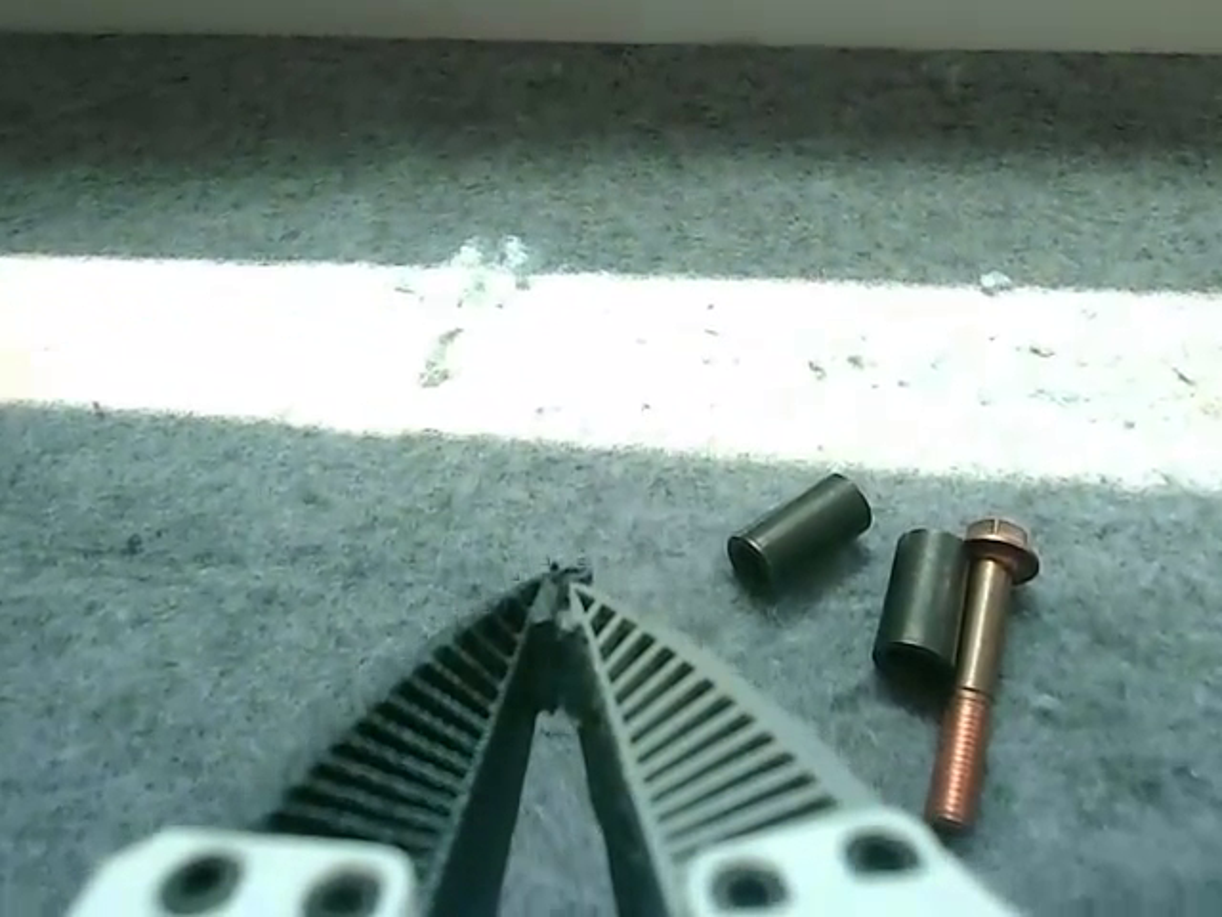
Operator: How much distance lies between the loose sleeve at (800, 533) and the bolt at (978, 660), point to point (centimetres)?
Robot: 4.8 centimetres.
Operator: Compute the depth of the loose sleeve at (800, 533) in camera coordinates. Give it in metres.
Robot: 0.213 metres.
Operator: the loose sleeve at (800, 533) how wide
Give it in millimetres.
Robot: 16 millimetres.
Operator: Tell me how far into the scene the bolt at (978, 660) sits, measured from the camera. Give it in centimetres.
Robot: 19.7 centimetres.
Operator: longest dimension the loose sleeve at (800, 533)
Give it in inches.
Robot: 1.5 inches.
